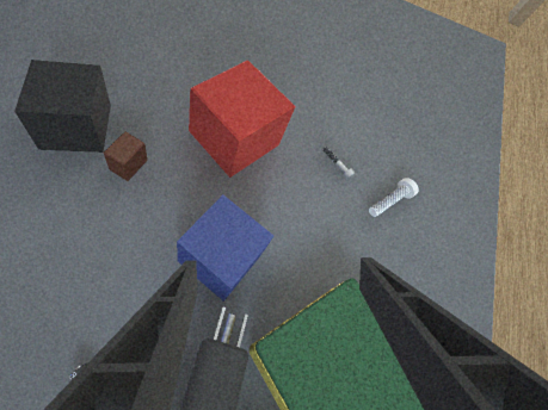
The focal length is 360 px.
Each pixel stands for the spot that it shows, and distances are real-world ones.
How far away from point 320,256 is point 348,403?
3.46 inches

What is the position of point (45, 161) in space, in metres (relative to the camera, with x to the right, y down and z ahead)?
(-0.156, -0.030, 0.234)

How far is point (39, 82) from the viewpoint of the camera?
0.210 meters

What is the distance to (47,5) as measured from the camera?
0.289m

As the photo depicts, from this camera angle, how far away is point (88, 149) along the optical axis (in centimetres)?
24.2

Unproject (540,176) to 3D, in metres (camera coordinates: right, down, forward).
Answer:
(1.162, -0.130, 1.651)

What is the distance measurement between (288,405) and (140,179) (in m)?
0.164

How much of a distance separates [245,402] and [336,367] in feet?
0.178

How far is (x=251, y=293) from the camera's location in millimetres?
232

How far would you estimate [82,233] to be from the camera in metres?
0.222

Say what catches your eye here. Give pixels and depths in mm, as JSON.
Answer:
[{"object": "block", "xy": [223, 246], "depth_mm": 200}, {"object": "sponge", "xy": [344, 384], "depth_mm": 197}, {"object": "plug", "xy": [211, 396], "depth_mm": 173}, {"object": "cube", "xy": [238, 117], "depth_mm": 223}, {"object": "bolt", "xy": [339, 163], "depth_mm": 281}]

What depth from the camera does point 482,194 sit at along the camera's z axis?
0.309 metres

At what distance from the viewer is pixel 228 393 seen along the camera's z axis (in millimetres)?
175

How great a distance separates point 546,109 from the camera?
1869 millimetres
